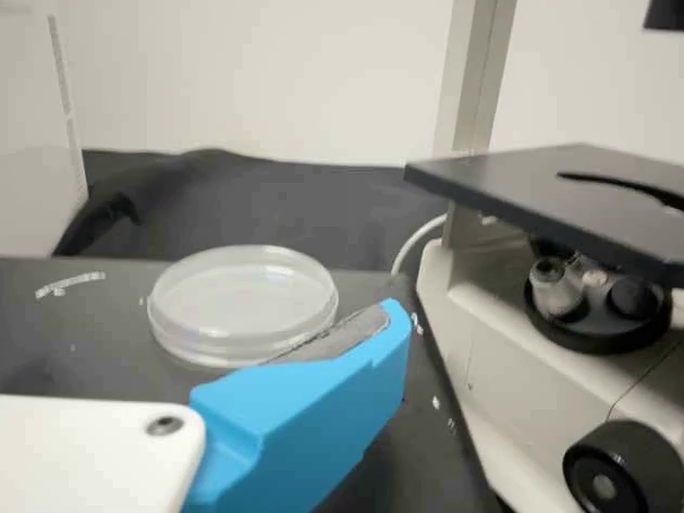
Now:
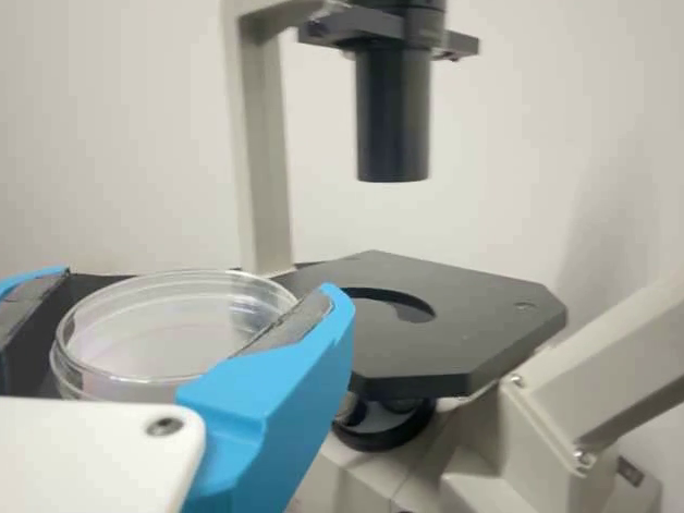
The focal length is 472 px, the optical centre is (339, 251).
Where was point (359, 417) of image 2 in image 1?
[579, 315]
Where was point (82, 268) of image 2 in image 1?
[223, 147]
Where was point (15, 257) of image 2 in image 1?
[166, 129]
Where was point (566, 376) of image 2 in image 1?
out of view
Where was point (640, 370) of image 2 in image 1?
out of view
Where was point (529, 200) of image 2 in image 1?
out of view
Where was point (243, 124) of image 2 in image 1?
out of view
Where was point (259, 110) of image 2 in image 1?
out of view
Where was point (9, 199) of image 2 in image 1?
[164, 71]
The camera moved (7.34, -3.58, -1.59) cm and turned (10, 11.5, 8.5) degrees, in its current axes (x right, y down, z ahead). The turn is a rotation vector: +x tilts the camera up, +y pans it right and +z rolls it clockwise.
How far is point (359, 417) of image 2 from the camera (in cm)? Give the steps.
Same point in image 1: (579, 315)
Lens distortion: small
Without the rotation = (579, 315) rotated by (-10, -11.5, -8.5) degrees = (487, 365)
Parallax in x = 487 - 359 = 128 px
Pixels from centre = 487 - 339 = 148 px
Depth = (focal length * move right - pixels from centre * move ahead) / parallax = (472 * 7.34 - 148 * (-1.59)) / 128 = (3464.48 - (-235.32)) / 128 = 3699.8 / 128 = 28.9 cm
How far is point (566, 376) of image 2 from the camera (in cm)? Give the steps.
Same point in image 1: out of view, so can't triangulate
Depth by eye ~ 21.6 cm
